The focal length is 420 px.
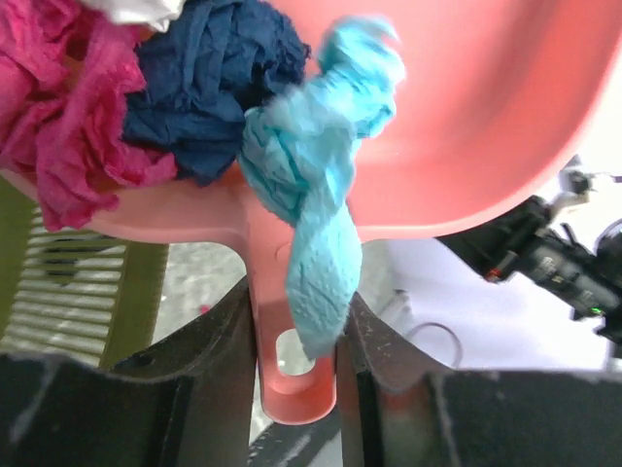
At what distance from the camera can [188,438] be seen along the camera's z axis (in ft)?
0.203

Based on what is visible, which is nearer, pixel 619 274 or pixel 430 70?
pixel 430 70

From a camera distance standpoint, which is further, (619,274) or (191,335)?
(619,274)

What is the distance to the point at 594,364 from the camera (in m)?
0.844

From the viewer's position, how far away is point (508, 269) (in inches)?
18.63

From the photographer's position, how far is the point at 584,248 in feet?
1.530

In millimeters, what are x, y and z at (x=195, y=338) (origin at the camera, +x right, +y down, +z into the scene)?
(-24, 22, 89)

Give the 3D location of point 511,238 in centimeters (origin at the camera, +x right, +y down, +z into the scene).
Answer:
(22.5, 0.6, 46.5)

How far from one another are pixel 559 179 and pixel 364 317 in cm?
42.6

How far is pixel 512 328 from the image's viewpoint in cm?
91.2

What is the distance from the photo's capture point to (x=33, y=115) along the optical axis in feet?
0.347

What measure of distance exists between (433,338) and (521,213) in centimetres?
65.1

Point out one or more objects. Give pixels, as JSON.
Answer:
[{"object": "magenta wad", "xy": [52, 117]}, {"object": "light blue wad", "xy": [314, 165]}, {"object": "dark blue wad", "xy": [197, 89]}]

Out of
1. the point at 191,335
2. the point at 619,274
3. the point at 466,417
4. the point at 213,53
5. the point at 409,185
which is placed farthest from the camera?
the point at 619,274

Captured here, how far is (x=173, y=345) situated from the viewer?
0.085 metres

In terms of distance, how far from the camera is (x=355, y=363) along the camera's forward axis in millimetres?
76

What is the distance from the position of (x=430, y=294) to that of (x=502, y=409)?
1.019 metres

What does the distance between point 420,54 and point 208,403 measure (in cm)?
12.8
